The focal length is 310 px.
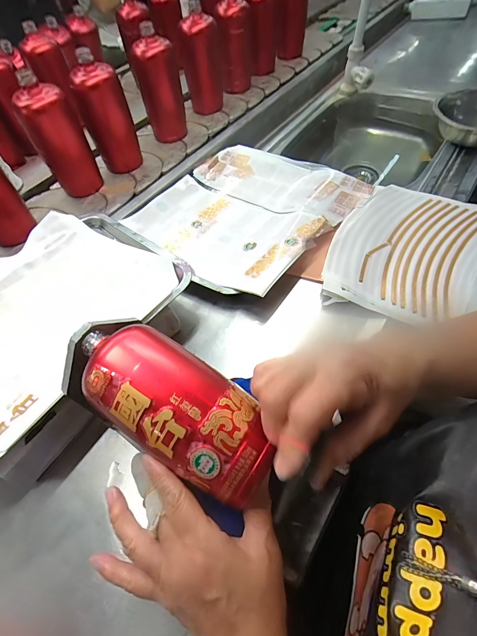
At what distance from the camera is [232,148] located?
666 mm

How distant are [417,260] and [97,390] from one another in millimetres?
433

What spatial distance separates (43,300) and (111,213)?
218 mm

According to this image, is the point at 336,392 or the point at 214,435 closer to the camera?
the point at 336,392

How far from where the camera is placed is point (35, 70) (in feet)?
2.31

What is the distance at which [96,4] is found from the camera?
1.39 metres

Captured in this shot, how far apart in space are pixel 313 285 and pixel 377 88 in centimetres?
66.9

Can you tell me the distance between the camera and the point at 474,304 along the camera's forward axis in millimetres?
390

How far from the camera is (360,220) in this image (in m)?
0.49

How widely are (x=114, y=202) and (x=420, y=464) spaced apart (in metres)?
0.61

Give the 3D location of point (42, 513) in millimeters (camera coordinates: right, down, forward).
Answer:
(-201, 201, 323)

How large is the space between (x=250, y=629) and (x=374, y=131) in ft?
3.14

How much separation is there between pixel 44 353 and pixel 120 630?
288 mm

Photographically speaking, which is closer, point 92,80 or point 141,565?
point 141,565

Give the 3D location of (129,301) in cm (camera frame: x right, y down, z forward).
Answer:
(-14.4, -2.2, 41.7)

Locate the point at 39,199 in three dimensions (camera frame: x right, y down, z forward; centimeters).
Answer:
(-39.4, -23.6, 62.2)

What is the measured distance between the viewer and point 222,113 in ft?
2.53

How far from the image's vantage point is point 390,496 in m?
0.29

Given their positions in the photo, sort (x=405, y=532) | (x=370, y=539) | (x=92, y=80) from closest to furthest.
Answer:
(x=405, y=532) → (x=370, y=539) → (x=92, y=80)

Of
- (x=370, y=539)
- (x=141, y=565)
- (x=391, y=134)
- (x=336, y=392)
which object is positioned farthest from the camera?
(x=391, y=134)

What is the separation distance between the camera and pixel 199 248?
1.758 feet

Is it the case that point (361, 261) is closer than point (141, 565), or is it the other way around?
point (141, 565)

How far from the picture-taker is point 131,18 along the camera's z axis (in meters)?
0.79
